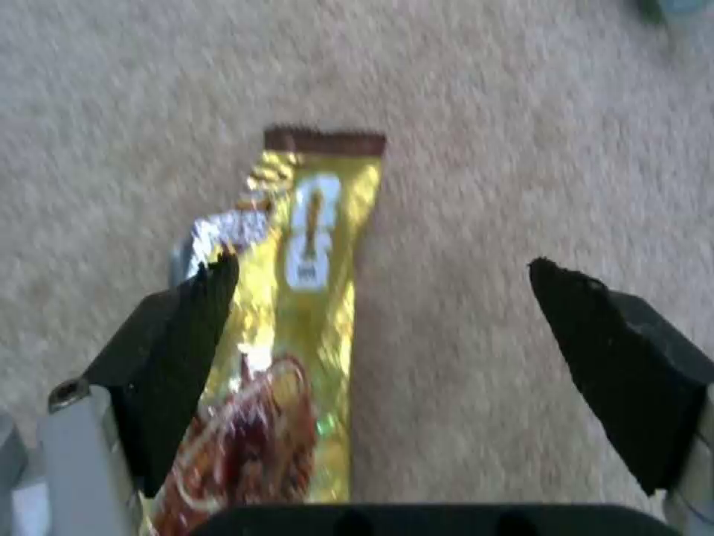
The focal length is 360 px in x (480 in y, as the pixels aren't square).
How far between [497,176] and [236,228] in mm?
117

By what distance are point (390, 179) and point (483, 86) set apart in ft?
0.222

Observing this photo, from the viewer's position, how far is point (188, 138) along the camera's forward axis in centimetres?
14.5

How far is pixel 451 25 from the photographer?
18.9 cm

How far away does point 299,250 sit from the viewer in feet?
0.459

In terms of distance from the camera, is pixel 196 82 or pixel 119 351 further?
pixel 196 82

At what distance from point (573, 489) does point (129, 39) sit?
0.224 metres

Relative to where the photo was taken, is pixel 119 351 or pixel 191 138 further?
pixel 191 138

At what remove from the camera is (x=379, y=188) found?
15.5cm

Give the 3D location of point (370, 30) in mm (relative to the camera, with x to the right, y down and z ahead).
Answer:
(6, -88, 177)

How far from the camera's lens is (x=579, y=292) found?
100 mm

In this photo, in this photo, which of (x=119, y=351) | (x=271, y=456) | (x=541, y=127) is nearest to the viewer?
(x=119, y=351)

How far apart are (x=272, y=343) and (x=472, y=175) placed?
0.105 m

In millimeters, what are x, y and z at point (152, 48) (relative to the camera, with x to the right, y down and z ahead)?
(-86, -70, 152)

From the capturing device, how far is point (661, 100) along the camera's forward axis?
20.4 centimetres

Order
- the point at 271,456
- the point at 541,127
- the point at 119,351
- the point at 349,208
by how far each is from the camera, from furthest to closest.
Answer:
the point at 541,127 → the point at 349,208 → the point at 271,456 → the point at 119,351

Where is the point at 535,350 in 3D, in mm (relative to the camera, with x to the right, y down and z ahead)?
(73, 25, 148)

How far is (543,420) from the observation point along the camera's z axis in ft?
0.463

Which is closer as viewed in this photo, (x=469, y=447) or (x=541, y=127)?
(x=469, y=447)

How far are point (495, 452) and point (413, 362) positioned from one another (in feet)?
0.128

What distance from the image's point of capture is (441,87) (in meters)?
0.176

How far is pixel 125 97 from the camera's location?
0.473ft

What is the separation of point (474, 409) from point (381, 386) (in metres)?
0.036
